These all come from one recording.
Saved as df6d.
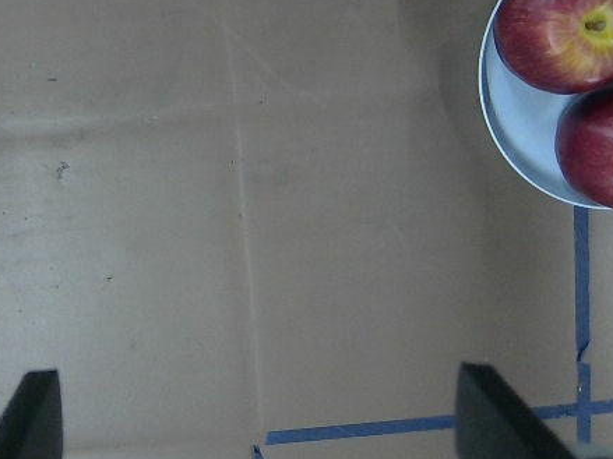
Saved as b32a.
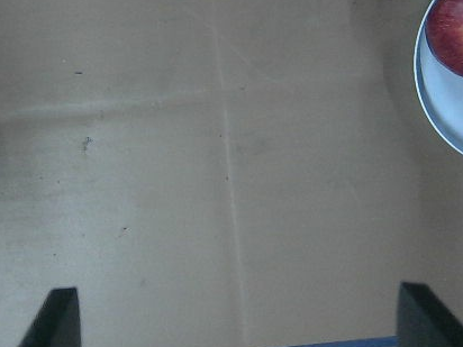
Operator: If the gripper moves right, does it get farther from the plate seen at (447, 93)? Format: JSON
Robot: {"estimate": false}
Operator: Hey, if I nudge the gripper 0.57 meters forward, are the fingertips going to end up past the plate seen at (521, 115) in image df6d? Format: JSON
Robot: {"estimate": true}
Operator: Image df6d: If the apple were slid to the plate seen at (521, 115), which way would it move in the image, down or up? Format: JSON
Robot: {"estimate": "down"}
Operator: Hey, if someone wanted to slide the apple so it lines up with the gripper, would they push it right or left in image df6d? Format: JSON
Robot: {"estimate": "left"}
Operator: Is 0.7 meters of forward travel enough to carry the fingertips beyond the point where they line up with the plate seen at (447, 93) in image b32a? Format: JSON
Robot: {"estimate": true}
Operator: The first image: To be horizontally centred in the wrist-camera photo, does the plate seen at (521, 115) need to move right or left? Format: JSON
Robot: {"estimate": "left"}
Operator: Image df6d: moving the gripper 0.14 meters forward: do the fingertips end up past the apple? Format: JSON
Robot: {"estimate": false}
